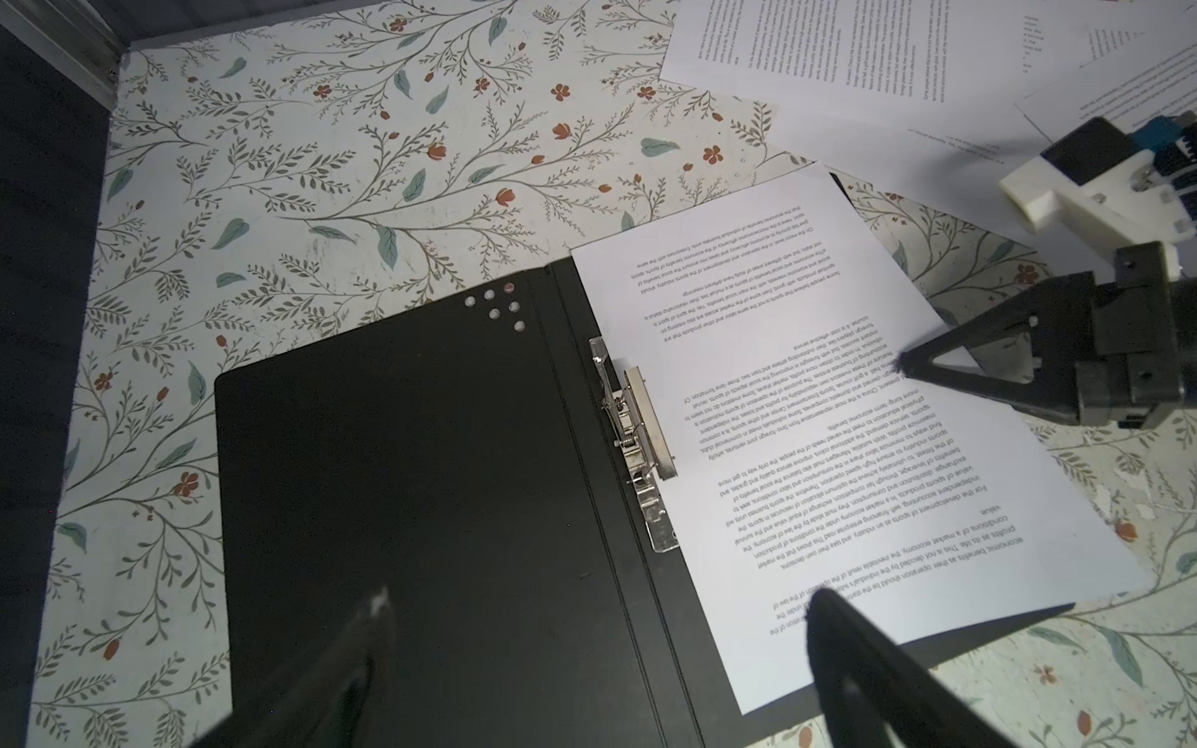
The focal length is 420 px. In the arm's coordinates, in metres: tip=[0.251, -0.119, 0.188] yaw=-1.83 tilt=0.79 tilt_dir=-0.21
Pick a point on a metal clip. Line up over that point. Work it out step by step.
Metal clip: pixel (642, 445)
Going straight down, the gripper lands at: (607, 558)
Gap right in the picture ≈ 0.023 m
Gap up in the picture ≈ 0.064 m
Picture right, in the arm's axes = (cos(yaw), sin(yaw)) = (cos(-1.83), sin(-1.83)) = (-0.256, -0.967)
Picture up, in the arm's axes = (-sin(yaw), cos(yaw)) = (0.967, -0.256)
Move = gap right × picture right + gap up × picture up = 0.023 × (-0.256, -0.967) + 0.064 × (0.967, -0.256) = (0.056, -0.039) m
New position = tip + move = (0.251, -0.119) + (0.056, -0.039) = (0.307, -0.158) m
Length of the move = √(0.056² + (-0.039)²) = 0.068 m
Lined up before moving (within 0.02 m)? 0.068 ≥ 0.02, so no
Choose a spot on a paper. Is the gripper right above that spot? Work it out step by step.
Paper: pixel (862, 481)
Going straight down, the gripper lands at: (607, 558)
Gap right in the picture ≈ 0.163 m
Gap up in the picture ≈ 0.041 m
Picture right, in the arm's axes = (cos(yaw), sin(yaw)) = (cos(-1.83), sin(-1.83)) = (-0.256, -0.967)
Picture up, in the arm's axes = (-sin(yaw), cos(yaw)) = (0.967, -0.256)
Move = gap right × picture right + gap up × picture up = 0.163 × (-0.256, -0.967) + 0.041 × (0.967, -0.256) = (-0.002, -0.168) m
New position = tip + move = (0.251, -0.119) + (-0.002, -0.168) = (0.249, -0.287) m
Length of the move = √((-0.002)² + (-0.168)²) = 0.168 m
Lined up (within 0.02 m)? 0.168 ≥ 0.02, so no
